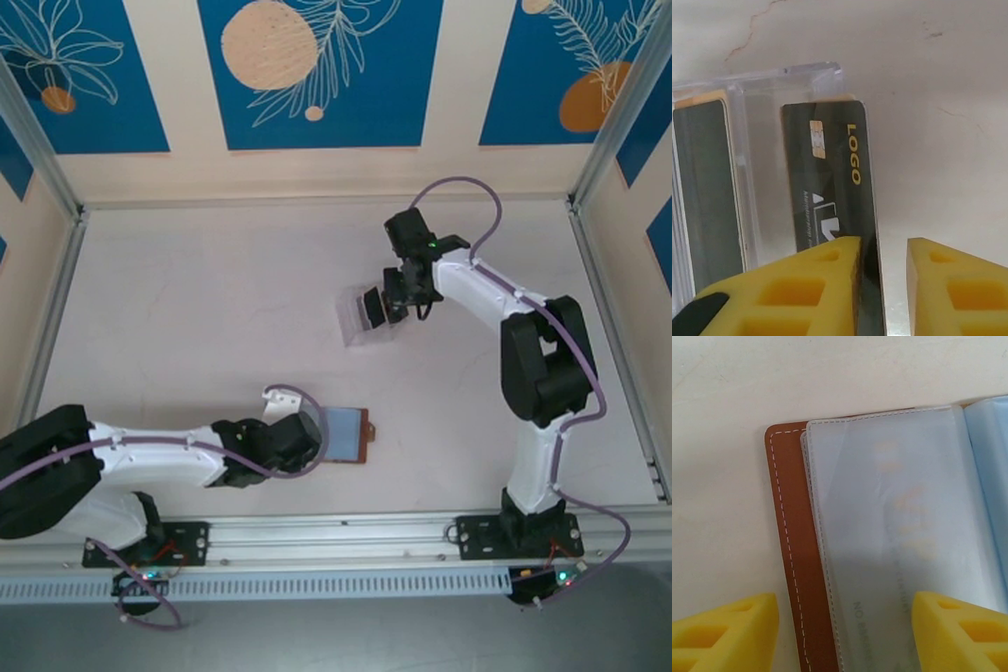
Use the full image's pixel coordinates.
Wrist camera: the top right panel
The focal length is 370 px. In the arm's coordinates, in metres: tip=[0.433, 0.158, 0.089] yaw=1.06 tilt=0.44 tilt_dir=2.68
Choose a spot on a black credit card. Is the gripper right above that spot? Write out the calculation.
Black credit card: at (828, 178)
Spot straight below the gripper: (885, 248)
Offset right in the picture: about -0.017 m
Offset up in the picture: about 0.017 m
Picture right, in the arm's axes = (cos(yaw), sin(yaw)) = (cos(1.06), sin(1.06)) = (0.489, 0.872)
Picture up, in the arm's axes = (-sin(yaw), cos(yaw)) = (-0.872, 0.489)
Move = offset right * picture right + offset up * picture up = -0.017 * (0.489, 0.872) + 0.017 * (-0.872, 0.489) = (-0.023, -0.007) m
Goal = tip + move = (0.433, 0.158) + (-0.023, -0.007) = (0.410, 0.151) m
Distance to move = sqrt((-0.023)^2 + (-0.007)^2) = 0.024 m
Lined up (within 0.02 m)? 0.024 >= 0.02, so no
